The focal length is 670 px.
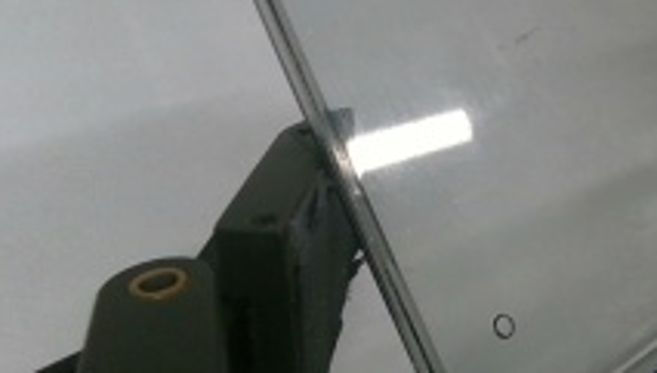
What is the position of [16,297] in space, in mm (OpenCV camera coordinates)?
(-45, 16, 109)

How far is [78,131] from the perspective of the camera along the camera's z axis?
0.121 meters

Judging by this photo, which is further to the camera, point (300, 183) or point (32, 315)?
point (32, 315)

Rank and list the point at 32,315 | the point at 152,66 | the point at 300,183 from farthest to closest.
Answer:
1. the point at 152,66
2. the point at 32,315
3. the point at 300,183

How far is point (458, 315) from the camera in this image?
107mm

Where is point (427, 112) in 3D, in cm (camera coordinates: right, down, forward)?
(1.8, -1.4, 12.3)

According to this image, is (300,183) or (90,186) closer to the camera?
(300,183)

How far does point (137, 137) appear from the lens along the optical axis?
12.4cm

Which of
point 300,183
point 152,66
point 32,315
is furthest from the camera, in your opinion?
point 152,66

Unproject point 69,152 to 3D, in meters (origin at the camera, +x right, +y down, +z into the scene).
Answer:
(-0.042, -0.006, 0.119)

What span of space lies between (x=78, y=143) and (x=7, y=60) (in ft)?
0.062

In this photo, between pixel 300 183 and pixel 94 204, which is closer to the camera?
pixel 300 183

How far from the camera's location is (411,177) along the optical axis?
115mm

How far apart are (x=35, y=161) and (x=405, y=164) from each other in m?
0.060

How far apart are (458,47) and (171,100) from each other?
0.056 meters

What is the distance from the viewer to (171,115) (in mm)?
128

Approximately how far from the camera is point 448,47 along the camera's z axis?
0.435ft

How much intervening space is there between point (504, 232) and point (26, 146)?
81 millimetres

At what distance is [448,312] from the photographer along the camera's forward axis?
0.107 metres

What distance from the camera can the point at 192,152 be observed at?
0.414ft

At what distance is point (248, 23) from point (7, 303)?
0.066m

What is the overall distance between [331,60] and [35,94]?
1.95 inches

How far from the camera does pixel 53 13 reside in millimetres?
129
